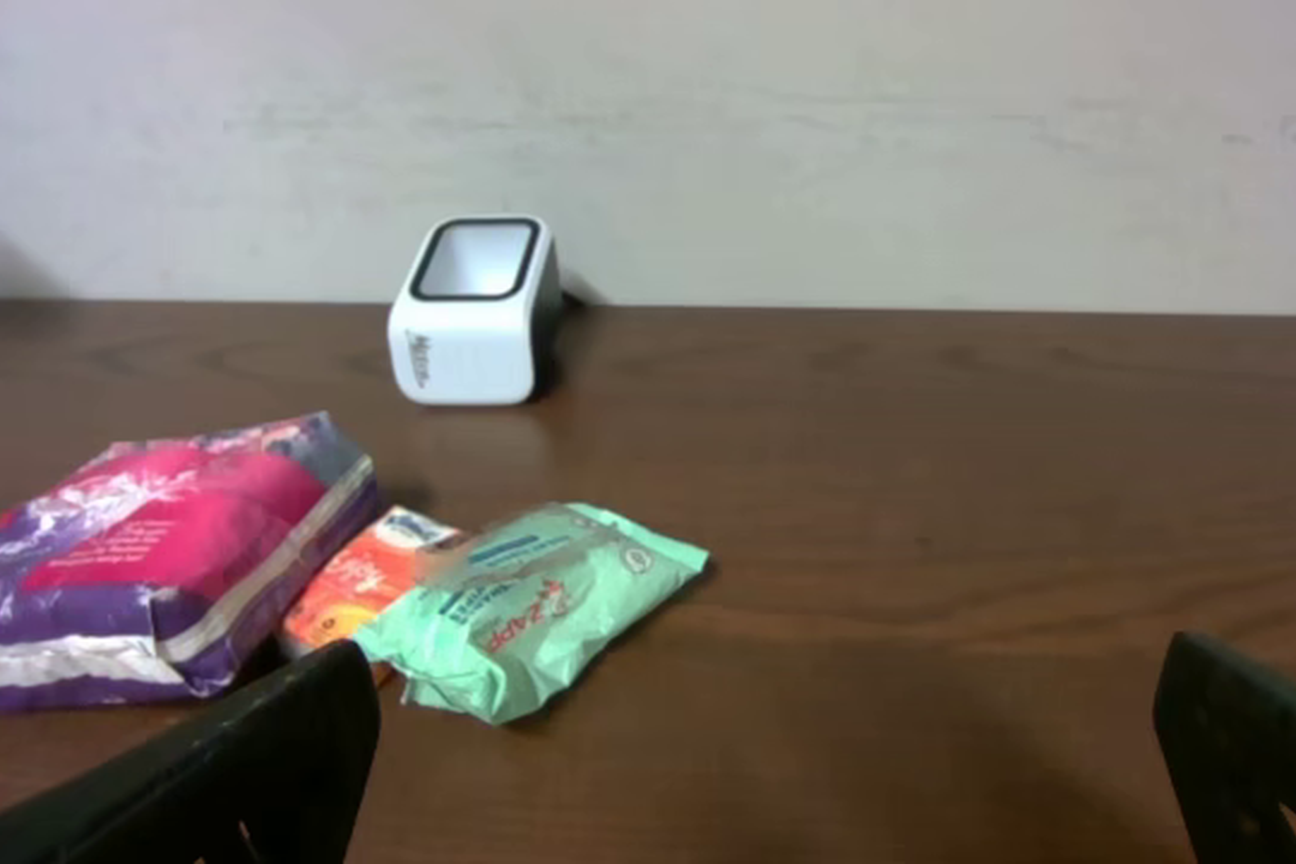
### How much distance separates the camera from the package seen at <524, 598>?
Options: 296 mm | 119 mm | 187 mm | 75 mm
296 mm

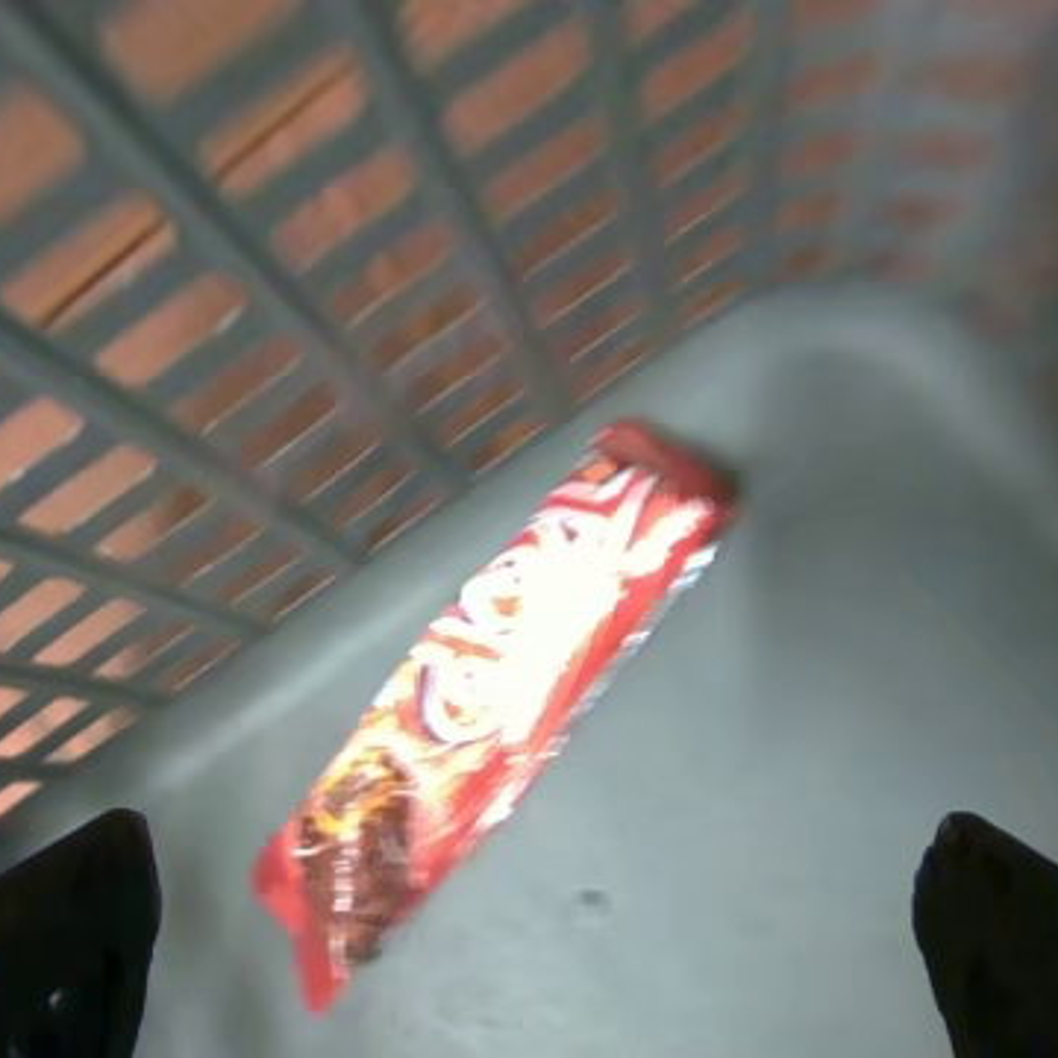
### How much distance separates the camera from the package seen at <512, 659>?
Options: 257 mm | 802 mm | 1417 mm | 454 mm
257 mm

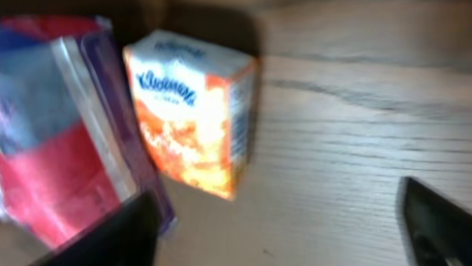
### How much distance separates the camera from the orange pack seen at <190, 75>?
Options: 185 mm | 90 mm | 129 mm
129 mm

